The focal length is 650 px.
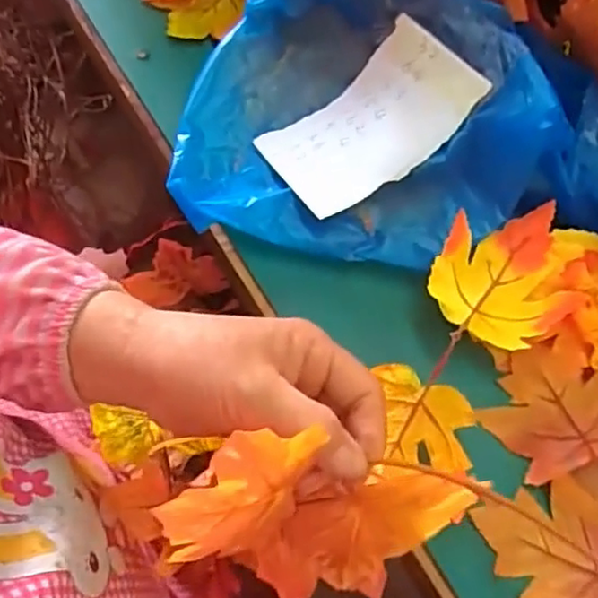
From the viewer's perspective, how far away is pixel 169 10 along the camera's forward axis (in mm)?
506

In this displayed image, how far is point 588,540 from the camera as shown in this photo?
1.190 ft

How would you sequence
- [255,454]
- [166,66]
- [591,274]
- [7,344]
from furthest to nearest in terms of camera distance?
[166,66] > [591,274] > [7,344] > [255,454]

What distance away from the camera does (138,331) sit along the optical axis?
287mm

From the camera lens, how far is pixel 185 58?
19.36 inches

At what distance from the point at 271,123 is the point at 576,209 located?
207 millimetres

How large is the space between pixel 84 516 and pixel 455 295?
239mm

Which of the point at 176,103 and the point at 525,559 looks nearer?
the point at 525,559

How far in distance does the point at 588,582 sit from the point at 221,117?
1.155 feet

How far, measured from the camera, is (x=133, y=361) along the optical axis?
282mm

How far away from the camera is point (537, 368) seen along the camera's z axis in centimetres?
39.7

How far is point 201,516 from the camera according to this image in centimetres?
24.5

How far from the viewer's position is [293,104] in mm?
454

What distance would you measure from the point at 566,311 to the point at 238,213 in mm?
205

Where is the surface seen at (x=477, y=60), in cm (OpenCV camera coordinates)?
(11.5, -15.4, 41.3)

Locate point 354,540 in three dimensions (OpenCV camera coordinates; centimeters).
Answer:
(2.6, 11.2, 31.2)

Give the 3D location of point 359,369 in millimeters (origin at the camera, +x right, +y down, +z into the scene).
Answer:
(27, 31, 295)

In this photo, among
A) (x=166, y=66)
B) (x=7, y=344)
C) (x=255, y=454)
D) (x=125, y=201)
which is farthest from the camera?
(x=125, y=201)

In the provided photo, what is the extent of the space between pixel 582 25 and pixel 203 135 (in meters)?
0.247

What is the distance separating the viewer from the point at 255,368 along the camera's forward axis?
0.890 feet

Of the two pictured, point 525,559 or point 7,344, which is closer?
point 7,344

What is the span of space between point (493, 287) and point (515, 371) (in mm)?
52
